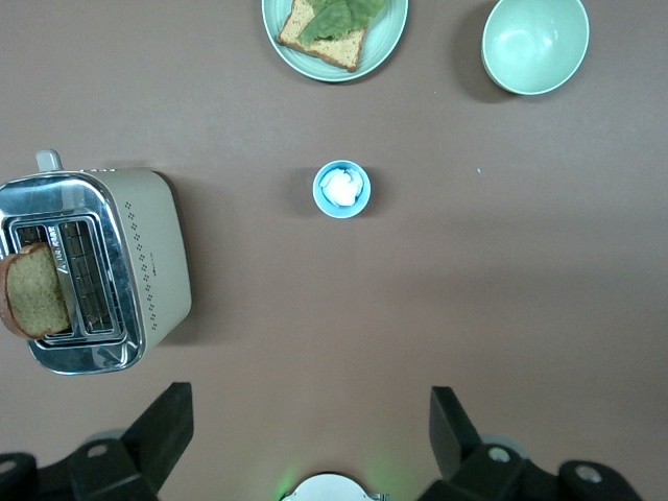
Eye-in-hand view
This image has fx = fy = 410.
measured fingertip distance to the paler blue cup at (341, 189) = 44.9 cm.
